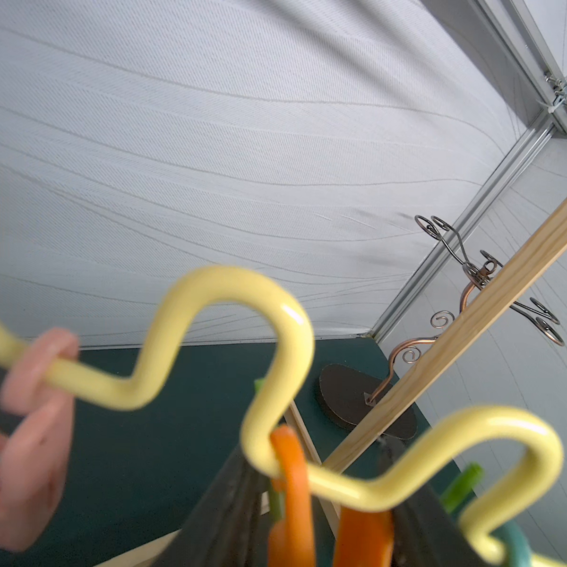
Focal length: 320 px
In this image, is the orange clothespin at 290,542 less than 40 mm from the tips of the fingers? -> yep
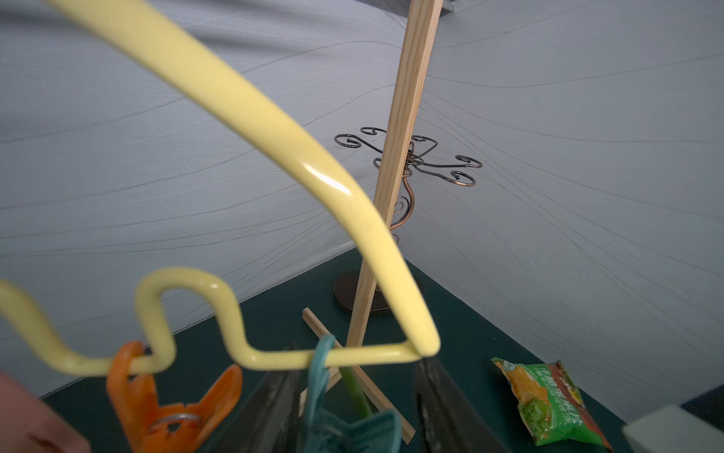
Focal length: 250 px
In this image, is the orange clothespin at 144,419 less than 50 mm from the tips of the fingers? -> nope
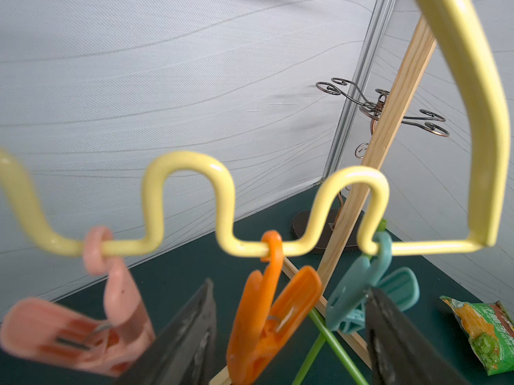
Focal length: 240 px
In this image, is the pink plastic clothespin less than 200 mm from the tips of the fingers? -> yep
